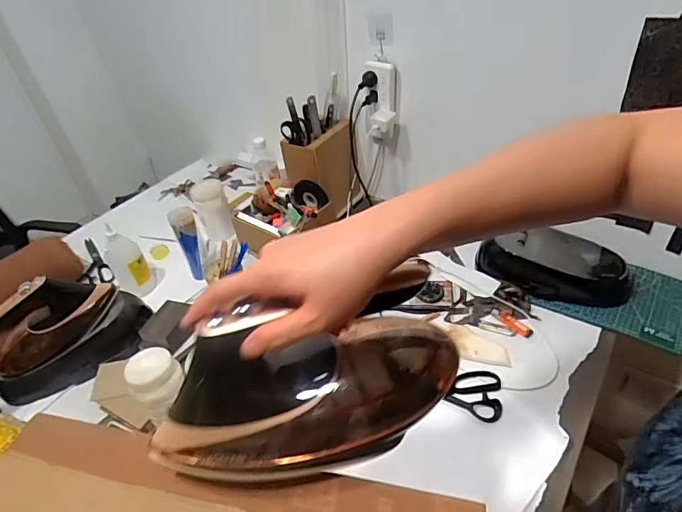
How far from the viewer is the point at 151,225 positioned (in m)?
1.340

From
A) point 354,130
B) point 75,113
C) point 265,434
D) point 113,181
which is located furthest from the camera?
point 113,181

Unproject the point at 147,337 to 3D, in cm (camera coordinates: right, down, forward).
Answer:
(-40.1, 16.8, 91.1)

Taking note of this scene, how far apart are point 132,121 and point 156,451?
181.8cm

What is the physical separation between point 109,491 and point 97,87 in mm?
1778

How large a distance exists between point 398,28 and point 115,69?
121.8 cm

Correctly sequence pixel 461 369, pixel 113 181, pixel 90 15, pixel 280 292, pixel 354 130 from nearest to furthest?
1. pixel 280 292
2. pixel 461 369
3. pixel 354 130
4. pixel 90 15
5. pixel 113 181

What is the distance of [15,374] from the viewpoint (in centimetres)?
85.5

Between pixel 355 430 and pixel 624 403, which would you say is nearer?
pixel 355 430

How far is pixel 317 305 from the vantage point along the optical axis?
28.4 cm

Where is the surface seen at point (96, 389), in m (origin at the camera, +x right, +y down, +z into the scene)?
(-0.444, 0.243, 0.801)

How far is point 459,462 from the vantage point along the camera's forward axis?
0.675 meters

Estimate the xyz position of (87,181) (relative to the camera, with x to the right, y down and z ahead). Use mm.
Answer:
(-1190, -351, 2069)

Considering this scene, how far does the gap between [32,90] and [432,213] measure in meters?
2.017

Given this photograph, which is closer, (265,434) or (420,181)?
(265,434)

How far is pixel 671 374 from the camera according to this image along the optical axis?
108.6 centimetres

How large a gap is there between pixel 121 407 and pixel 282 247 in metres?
0.641

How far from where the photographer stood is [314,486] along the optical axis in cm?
35.4

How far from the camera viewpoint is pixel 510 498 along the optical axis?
0.634 meters

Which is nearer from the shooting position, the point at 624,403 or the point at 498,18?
the point at 498,18

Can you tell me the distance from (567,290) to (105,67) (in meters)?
1.729

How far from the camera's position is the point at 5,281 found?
1.000m

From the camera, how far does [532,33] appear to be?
2.746 feet
